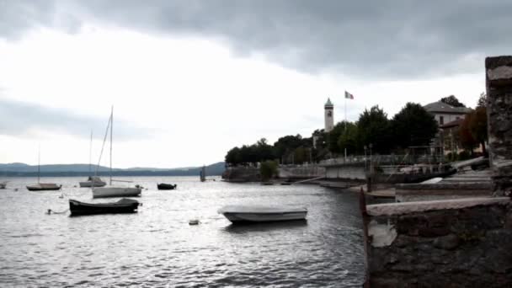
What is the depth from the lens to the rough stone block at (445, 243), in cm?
609.4
